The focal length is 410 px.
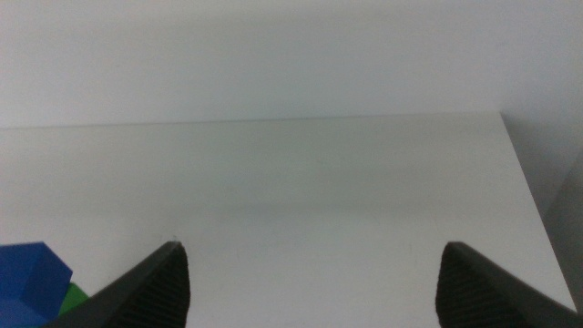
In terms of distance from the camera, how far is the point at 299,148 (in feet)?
2.00

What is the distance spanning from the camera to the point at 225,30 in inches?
21.80

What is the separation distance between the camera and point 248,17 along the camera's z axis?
537 mm

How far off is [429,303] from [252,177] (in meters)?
0.28

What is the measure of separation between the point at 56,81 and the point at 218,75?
0.26 m

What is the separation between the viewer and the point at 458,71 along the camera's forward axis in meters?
0.57

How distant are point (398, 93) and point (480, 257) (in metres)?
0.53

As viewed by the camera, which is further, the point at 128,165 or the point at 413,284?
the point at 128,165

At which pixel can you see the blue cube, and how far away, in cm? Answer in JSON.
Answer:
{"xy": [33, 279], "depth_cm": 32.7}

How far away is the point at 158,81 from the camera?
2.049 ft

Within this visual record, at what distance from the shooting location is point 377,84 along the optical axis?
59.4 cm

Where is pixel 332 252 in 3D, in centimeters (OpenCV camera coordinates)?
(5.5, 10.1, 48.0)

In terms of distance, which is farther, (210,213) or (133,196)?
(133,196)

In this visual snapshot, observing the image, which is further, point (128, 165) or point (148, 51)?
point (128, 165)

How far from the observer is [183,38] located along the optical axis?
56.8 cm

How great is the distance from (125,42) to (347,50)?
1.017 ft

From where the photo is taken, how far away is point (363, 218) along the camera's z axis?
0.51 metres

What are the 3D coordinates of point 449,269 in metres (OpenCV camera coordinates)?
(0.044, 0.027, 0.110)
